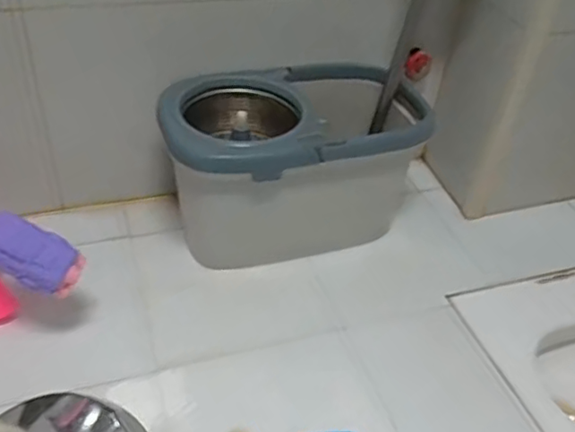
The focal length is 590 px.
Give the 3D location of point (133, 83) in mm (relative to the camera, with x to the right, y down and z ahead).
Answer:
(-306, -263, 1182)

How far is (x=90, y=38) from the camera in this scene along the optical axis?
1.136 meters

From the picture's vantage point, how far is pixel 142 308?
0.951m

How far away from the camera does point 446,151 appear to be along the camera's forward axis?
1510 mm

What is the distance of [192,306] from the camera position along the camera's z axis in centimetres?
95.6

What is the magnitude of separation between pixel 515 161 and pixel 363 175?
406mm

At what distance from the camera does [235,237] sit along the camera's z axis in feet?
3.351

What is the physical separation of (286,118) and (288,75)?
0.281 feet

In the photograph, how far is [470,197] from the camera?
1.207 metres

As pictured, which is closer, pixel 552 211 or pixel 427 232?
pixel 427 232

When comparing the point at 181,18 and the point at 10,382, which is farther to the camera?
the point at 181,18

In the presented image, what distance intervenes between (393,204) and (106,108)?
1.988ft

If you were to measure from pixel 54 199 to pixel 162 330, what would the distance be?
340 millimetres

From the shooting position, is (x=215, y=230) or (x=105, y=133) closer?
(x=215, y=230)

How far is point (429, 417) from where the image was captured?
84.0cm

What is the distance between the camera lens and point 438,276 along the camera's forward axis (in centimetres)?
103.1

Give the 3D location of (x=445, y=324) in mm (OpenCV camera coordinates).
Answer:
(257, 176, 966)

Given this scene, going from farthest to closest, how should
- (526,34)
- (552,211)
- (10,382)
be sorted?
(552,211), (526,34), (10,382)

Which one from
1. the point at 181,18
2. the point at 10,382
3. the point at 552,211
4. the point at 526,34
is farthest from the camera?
the point at 552,211

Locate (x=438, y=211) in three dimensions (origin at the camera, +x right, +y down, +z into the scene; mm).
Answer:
(297, -10, 1167)

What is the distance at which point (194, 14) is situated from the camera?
1.105 metres

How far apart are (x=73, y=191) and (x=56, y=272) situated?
1.675 feet

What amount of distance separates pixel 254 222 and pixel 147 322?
0.784 ft
